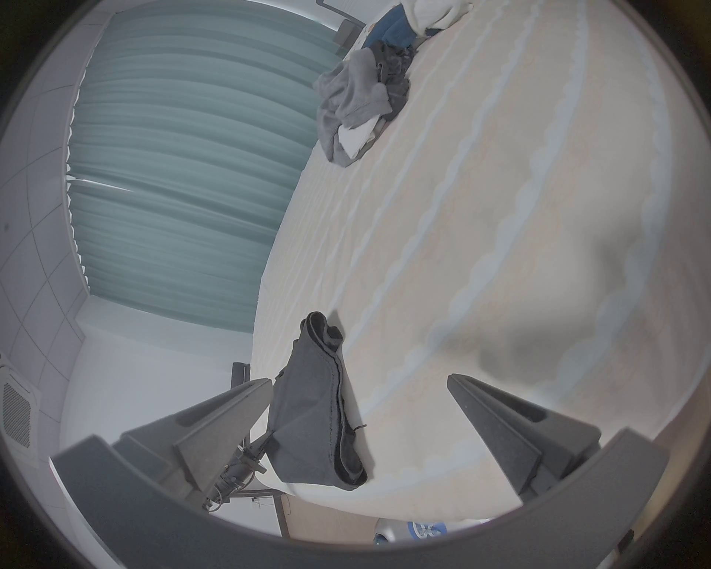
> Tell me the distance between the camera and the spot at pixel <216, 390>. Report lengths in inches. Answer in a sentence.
The spot at pixel <216, 390> lies at roughly 77.6 in from the camera.
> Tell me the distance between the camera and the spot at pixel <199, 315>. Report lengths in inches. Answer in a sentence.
The spot at pixel <199, 315> lies at roughly 77.6 in from the camera.
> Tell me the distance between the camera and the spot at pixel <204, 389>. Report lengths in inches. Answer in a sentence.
The spot at pixel <204, 389> lies at roughly 74.7 in from the camera.
